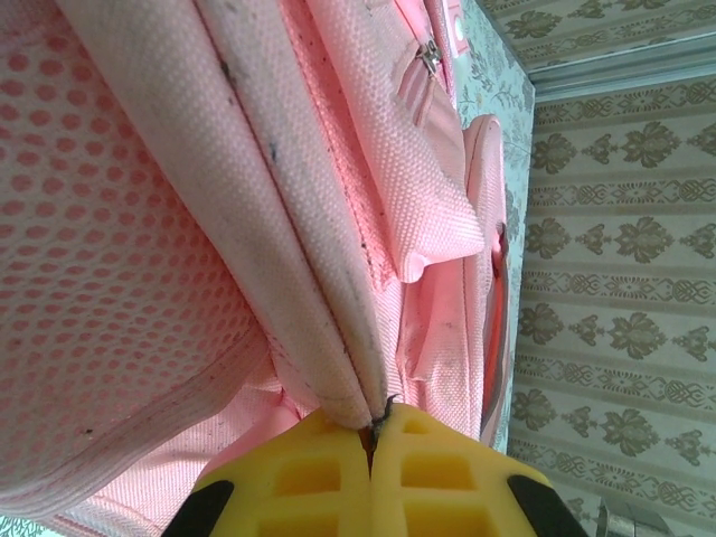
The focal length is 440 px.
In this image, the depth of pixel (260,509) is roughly 0.058 meters.
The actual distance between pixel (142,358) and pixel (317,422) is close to 0.038 meters.
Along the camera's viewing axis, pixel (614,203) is 0.660 meters out.
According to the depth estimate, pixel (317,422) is 0.082 meters from the camera.
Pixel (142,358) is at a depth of 0.088 meters.
